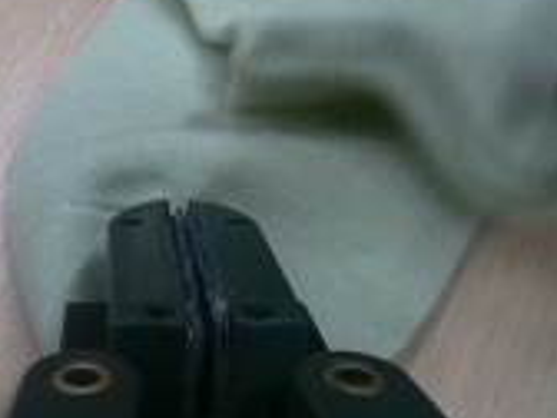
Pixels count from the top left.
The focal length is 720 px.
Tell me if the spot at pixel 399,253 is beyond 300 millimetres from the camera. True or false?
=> False
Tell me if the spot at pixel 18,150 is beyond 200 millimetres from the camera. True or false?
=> False
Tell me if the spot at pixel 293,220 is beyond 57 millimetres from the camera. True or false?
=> True
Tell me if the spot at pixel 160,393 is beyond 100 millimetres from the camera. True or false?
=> False
